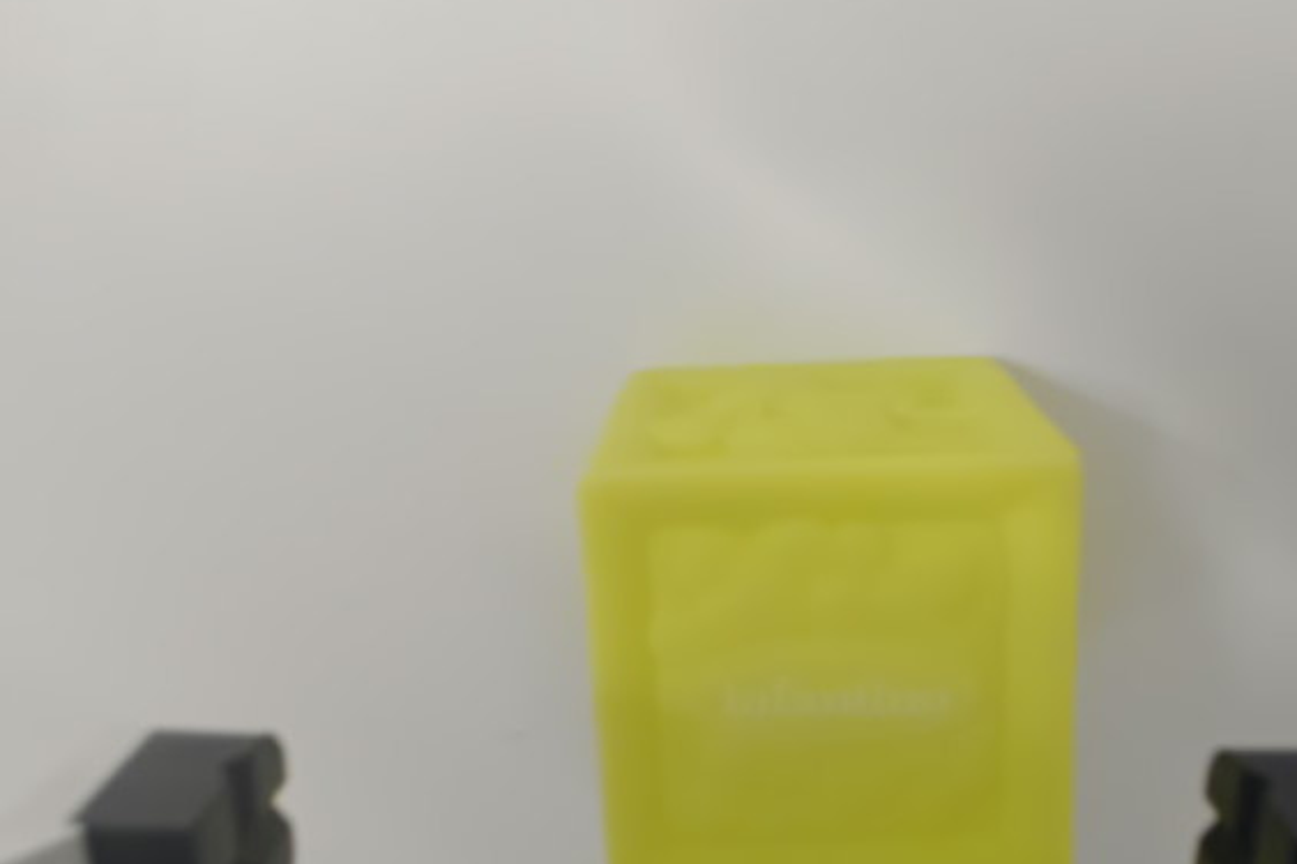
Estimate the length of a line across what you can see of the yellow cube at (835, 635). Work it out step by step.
Real span ~ 5.4 cm
Opposite edges: (594, 646), (1075, 626)
Span in pixels = sqrt((1075 - 594)**2 + (646 - 626)**2) = 481 px
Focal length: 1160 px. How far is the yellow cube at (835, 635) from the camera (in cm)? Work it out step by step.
Distance from the camera = focal length * real span / span in pixels = 1160 * 5.4 / 481 = 13.0 cm
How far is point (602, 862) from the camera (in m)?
0.198
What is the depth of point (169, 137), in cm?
16.6
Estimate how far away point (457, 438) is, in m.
0.178
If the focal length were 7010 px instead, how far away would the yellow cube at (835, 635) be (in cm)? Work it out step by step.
Distance from the camera = focal length * real span / span in pixels = 7010 * 5.4 / 481 = 78.7 cm
